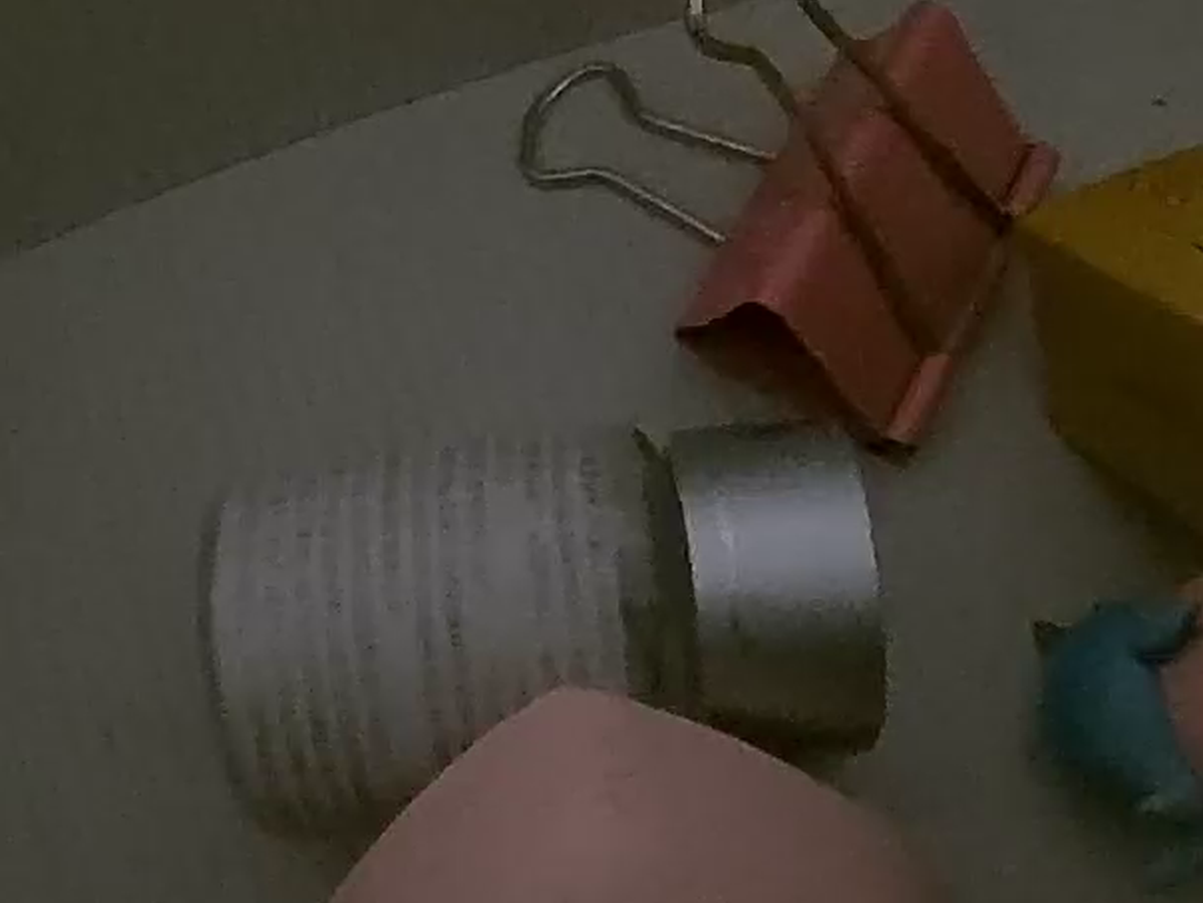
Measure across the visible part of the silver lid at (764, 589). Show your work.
True span: about 1.9 cm
Edge pixels: (690, 600), (877, 575)
Apparent span = sqrt((877 - 690)^2 + (600 - 575)^2) = 189 px
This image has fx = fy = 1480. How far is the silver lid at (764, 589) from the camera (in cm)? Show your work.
Distance = focal length * true span / apparent span = 1480 * 1.9 / 189 = 14.9 cm
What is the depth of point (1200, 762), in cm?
14.7
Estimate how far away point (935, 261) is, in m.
0.171
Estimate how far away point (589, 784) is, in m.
0.116
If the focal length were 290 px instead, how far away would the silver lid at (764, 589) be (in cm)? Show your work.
Distance = focal length * true span / apparent span = 290 * 1.9 / 189 = 2.9 cm
